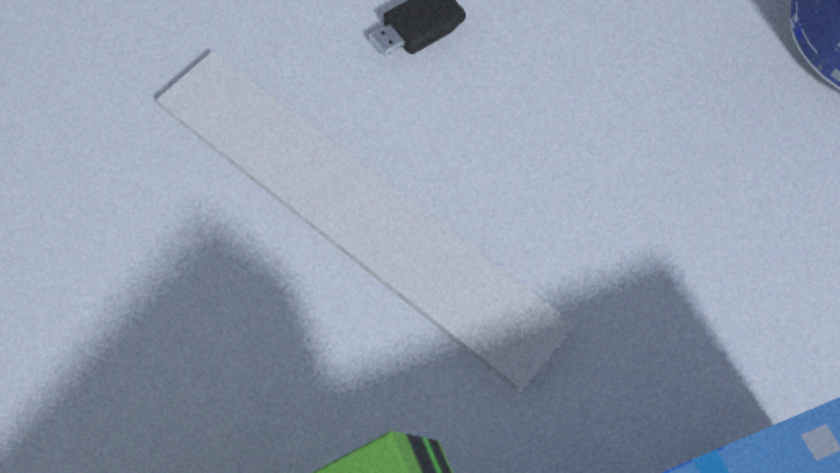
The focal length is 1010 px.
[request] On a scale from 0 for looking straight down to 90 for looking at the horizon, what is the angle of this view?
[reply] 26°
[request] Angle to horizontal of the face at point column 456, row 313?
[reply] 0°
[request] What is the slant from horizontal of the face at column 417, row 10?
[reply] 0°
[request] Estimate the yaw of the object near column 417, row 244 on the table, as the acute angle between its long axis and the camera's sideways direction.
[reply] 39°
